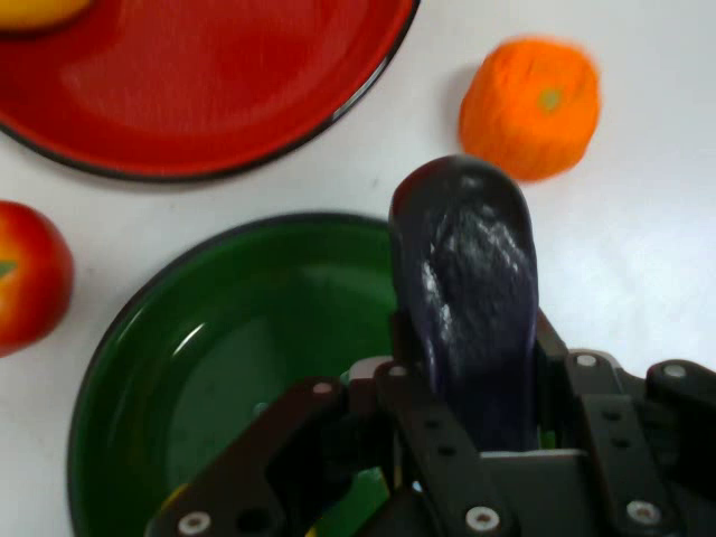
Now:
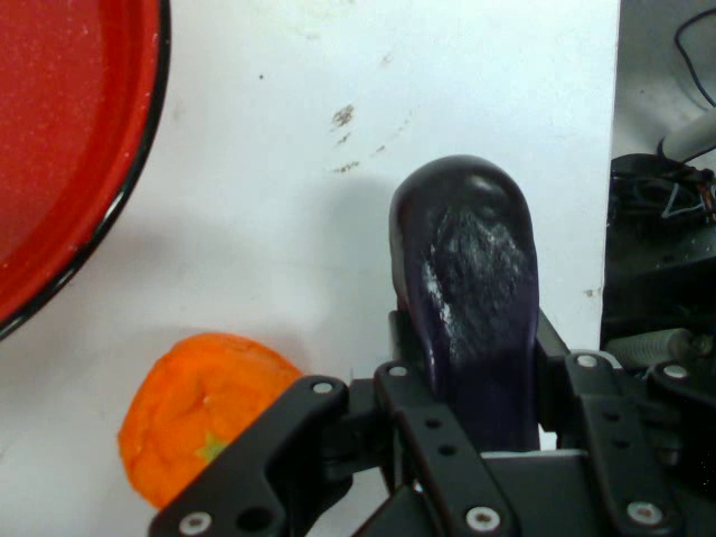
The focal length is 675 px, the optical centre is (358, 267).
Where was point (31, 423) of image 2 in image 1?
[388, 162]
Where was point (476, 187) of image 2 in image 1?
moved
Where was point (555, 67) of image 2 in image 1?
out of view
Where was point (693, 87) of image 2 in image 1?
out of view
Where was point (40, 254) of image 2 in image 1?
[377, 32]
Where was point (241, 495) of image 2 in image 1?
on the gripper
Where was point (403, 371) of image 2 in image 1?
on the gripper
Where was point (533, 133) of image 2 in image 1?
out of view
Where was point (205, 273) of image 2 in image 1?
[468, 35]
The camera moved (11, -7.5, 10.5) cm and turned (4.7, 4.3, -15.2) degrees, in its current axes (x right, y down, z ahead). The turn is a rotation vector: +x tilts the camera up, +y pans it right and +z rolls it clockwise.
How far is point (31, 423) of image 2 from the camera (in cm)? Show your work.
In image 1: (388, 162)
Lens distortion: small
Without the rotation = (388, 162) rotated by (-4.7, -4.3, 15.2) degrees = (357, 222)
Parallax in x = 357 - 31 = 326 px
Pixels from centre = 357 - 358 = -1 px
Depth = (focal length · move right - pixels from centre · move ahead) / parallax = (675 · 11 - (-1) · 10.5) / 326 = (7425 - (-10.5)) / 326 = 7435.5 / 326 = 22.8 cm
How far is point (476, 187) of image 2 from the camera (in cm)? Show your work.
In image 1: it moved, so can't triangulate
Depth ≈ 17.4 cm
